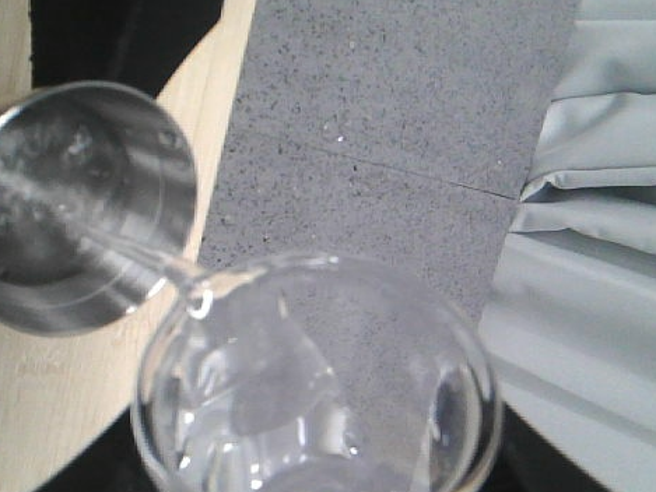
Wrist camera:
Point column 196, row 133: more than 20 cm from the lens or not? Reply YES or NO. YES
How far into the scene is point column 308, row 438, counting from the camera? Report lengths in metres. 0.101 m
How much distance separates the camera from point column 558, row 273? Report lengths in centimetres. 54.0 cm
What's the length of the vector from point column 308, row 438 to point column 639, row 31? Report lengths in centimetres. 50.9 cm
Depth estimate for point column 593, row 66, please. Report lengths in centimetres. 54.1 cm
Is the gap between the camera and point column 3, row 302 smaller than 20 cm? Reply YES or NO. YES
